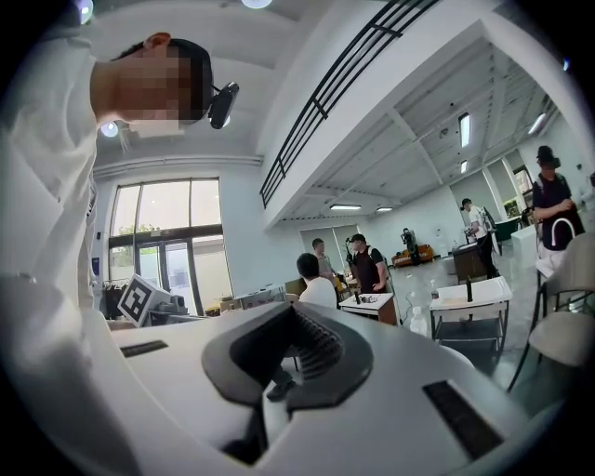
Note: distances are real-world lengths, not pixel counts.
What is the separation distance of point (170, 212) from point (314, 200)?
4278 millimetres

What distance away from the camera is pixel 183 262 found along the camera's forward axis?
3.30 m

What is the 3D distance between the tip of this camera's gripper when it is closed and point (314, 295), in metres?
1.11

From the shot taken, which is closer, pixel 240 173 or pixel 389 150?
pixel 389 150

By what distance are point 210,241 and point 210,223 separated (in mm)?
547

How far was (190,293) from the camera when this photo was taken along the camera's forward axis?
3139 mm

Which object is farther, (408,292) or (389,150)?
(408,292)

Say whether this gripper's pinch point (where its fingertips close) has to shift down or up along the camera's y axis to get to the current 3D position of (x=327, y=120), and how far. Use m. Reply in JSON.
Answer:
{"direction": "up", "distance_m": 1.615}

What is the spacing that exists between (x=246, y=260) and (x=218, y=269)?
0.88 metres

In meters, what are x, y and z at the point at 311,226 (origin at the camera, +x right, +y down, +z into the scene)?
(0.645, -0.295, 5.148)

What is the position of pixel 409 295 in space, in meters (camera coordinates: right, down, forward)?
(2.729, 1.446, 2.630)

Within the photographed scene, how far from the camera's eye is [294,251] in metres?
4.57

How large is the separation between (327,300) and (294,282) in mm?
3276

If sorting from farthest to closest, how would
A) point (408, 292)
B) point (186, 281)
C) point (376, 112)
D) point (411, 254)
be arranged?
point (411, 254) > point (186, 281) > point (408, 292) > point (376, 112)

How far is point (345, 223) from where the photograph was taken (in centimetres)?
586.5

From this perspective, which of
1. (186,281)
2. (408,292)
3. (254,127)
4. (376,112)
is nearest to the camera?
(376,112)

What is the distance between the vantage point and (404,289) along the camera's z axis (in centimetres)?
300.6

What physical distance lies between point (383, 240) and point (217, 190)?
22.577 ft

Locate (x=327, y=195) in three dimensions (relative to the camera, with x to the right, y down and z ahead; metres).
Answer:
(0.738, -0.859, 3.011)

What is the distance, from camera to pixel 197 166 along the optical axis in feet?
12.38

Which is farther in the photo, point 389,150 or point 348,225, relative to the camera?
point 348,225

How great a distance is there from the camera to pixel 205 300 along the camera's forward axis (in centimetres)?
324.3

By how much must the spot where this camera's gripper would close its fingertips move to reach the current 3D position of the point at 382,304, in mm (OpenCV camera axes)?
(1036, 768, 1278)

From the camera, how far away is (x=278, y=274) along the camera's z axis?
413.1 cm

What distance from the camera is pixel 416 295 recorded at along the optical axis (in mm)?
2486

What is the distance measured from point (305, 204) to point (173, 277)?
13.731 ft

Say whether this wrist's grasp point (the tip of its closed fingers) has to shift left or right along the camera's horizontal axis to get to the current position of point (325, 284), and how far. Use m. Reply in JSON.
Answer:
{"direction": "right", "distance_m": 0.291}
